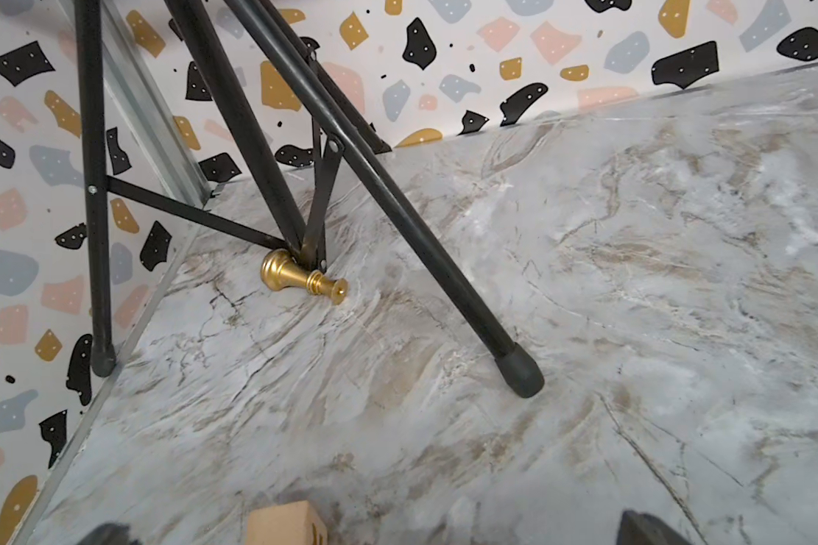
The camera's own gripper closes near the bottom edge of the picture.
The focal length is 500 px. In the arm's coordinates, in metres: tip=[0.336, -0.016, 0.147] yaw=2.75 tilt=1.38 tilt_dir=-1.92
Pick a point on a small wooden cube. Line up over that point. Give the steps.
Small wooden cube: pixel (286, 535)
Where the gripper would land: below the image
Error right in the image: about -0.066 m
Error up in the image: about 0.058 m
Image right, in the arm's axes = (cos(yaw), sin(yaw)) = (cos(2.75), sin(2.75)) = (-0.924, 0.382)
Image up, in the arm's axes = (-sin(yaw), cos(yaw)) = (-0.382, -0.924)
Move = error right * image right + error up * image up = -0.066 * (-0.924, 0.382) + 0.058 * (-0.382, -0.924) = (0.039, -0.079) m
Target = tip + move = (0.336, -0.016) + (0.039, -0.079) = (0.375, -0.095) m
Length of the move = sqrt(0.039^2 + (-0.079)^2) = 0.088 m
Lined up before moving (within 0.02 m)? 0.088 >= 0.02, so no
